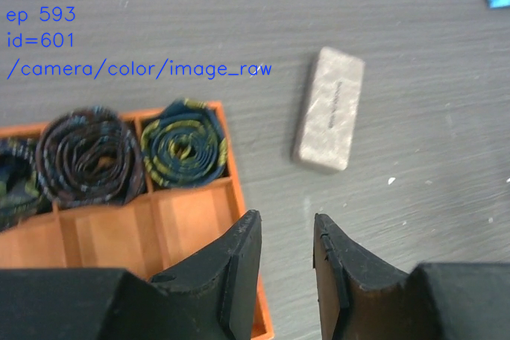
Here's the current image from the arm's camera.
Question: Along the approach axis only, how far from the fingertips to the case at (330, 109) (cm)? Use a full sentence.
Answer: The approach depth from the fingertips to the case at (330, 109) is about 25.3 cm.

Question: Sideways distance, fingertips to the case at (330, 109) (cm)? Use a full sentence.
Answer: Lining my fingers up with the case at (330, 109) takes a sideways move of 5.3 cm to the right.

